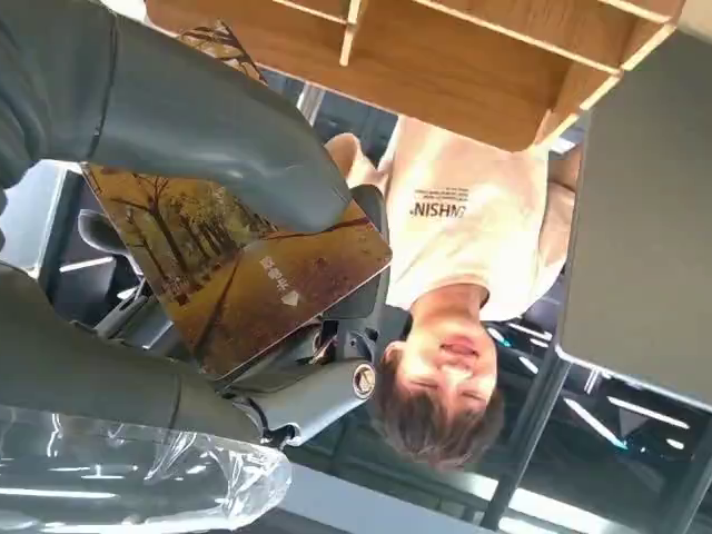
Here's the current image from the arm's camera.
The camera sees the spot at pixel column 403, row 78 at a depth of 0.235 m.
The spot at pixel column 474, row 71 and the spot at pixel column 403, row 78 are 0.035 m apart.
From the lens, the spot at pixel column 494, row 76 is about 0.237 m away.
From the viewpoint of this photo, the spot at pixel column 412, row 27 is 0.232 m away.
